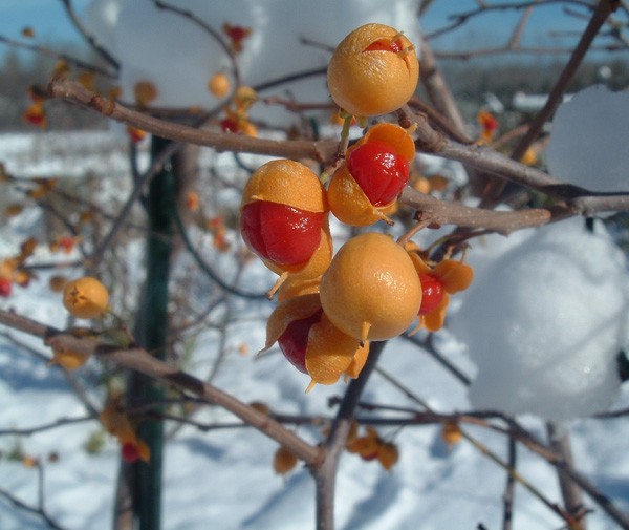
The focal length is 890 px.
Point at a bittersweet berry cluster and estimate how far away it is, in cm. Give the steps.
Position in the image: (353, 197)
Endpoints: (328, 383), (372, 24)
Apparent span = sqrt((372 - 328)**2 + (383 - 24)**2) = 362 px
Actual span ~ 3.0 cm
Depth = focal length * actual span / apparent span = 890 * 3.0 / 362 = 7.4 cm
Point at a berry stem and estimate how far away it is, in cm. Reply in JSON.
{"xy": [345, 135], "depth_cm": 7.5}
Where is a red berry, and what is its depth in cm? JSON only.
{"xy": [281, 232], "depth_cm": 7.4}
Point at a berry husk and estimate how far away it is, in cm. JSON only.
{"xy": [371, 289], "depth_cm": 7.1}
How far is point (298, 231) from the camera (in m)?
0.075
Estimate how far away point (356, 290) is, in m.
0.071
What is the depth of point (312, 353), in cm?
7.9
